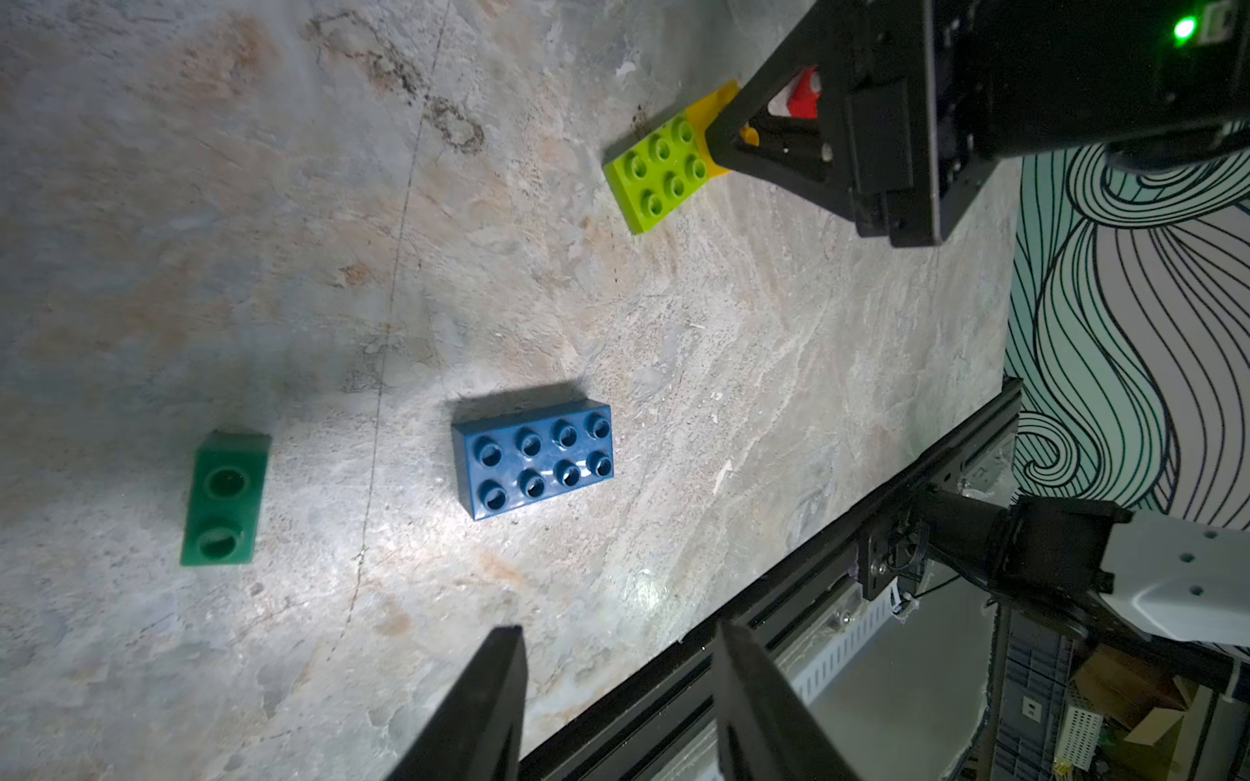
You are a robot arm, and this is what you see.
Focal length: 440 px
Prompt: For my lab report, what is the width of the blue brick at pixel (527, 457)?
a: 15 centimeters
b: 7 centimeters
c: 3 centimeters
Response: c

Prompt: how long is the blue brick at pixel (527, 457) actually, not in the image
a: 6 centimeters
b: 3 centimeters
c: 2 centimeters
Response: a

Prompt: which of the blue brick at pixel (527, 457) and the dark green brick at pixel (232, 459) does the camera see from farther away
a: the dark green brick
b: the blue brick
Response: b

